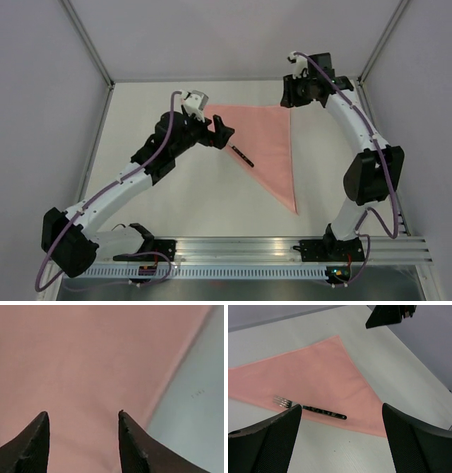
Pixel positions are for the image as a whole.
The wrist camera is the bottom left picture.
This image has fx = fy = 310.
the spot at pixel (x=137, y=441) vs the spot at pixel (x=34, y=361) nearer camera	The spot at pixel (x=137, y=441).
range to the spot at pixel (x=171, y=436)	348 mm.
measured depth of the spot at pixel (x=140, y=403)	345 mm.
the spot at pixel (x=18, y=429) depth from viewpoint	366 mm.
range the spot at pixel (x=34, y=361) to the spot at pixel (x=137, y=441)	271 mm.
